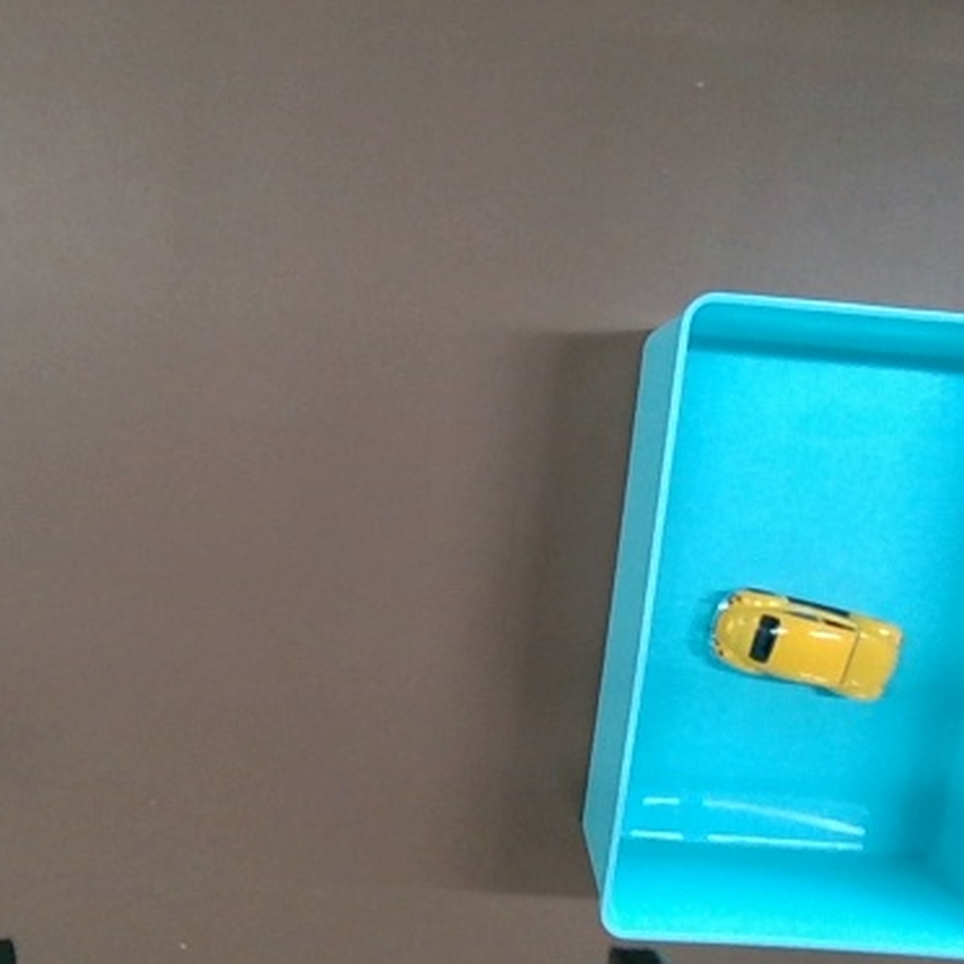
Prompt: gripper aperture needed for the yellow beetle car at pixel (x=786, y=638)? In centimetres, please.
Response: about 4.3 cm

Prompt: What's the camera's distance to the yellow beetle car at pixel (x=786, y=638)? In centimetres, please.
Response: about 54.8 cm

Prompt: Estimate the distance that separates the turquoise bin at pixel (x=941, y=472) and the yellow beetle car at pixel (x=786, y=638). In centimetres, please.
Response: about 13.6 cm

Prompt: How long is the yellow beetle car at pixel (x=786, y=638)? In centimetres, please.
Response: about 10.1 cm

